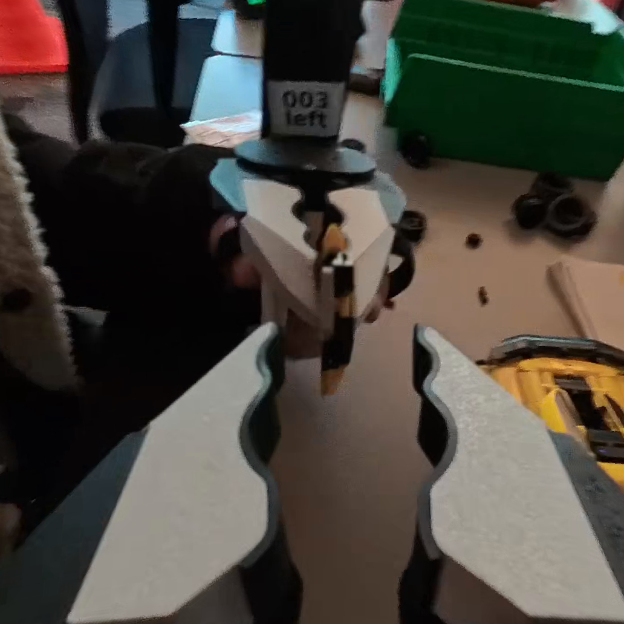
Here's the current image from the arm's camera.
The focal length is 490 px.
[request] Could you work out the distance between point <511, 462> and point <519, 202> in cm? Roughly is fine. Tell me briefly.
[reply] Close to 47 centimeters.
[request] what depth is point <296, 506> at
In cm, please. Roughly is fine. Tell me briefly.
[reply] 28 centimeters from the camera.
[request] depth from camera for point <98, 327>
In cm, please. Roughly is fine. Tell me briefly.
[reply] 35 centimeters or so.
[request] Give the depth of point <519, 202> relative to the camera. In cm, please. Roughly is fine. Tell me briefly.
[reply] 49 centimeters, roughly.
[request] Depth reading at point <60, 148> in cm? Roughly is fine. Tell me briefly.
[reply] Estimated at 36 centimeters.
